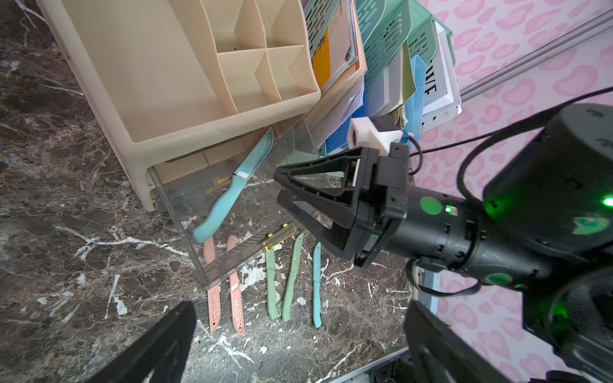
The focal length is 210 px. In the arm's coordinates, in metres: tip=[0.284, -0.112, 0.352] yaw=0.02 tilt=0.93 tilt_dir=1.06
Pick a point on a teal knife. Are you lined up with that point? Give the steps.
Teal knife: at (232, 195)
Where the gripper would land, going straight down: (187, 273)
Error right in the image ≈ 0.013 m
Error up in the image ≈ 0.090 m
Image right, in the arm's axes = (cos(yaw), sin(yaw)) = (cos(0.02), sin(0.02)) = (1.000, 0.020)
Image up, in the arm's axes = (-sin(yaw), cos(yaw)) = (-0.020, 1.000)
Move = error right × image right + error up × image up = 0.013 × (1.000, 0.020) + 0.090 × (-0.020, 1.000) = (0.011, 0.090) m
Target = tip + move = (0.284, -0.112) + (0.011, 0.090) = (0.295, -0.022) m
Length of the move = √(0.011² + 0.090²) = 0.091 m
Lined up (within 0.02 m)? 0.091 ≥ 0.02, so no
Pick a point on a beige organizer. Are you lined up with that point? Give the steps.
Beige organizer: at (149, 82)
Where the gripper would land, going straight down: (187, 273)
Error right in the image ≈ -0.081 m
Error up in the image ≈ 0.157 m
Image right, in the arm's axes = (cos(yaw), sin(yaw)) = (cos(0.02), sin(0.02)) = (1.000, 0.020)
Image up, in the arm's axes = (-sin(yaw), cos(yaw)) = (-0.020, 1.000)
Move = error right × image right + error up × image up = -0.081 × (1.000, 0.020) + 0.157 × (-0.020, 1.000) = (-0.084, 0.155) m
Target = tip + move = (0.284, -0.112) + (-0.084, 0.155) = (0.200, 0.043) m
Length of the move = √((-0.084)² + 0.155²) = 0.176 m
Lined up (within 0.02 m)? 0.176 ≥ 0.02, so no
